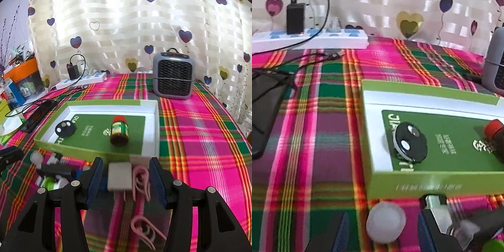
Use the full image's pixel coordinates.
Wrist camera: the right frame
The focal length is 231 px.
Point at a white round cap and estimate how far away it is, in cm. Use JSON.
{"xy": [386, 221], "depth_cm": 15.7}
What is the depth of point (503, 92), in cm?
38.1
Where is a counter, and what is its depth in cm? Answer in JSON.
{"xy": [276, 202], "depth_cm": 17.2}
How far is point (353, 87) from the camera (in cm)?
31.4
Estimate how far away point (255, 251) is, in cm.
13.9
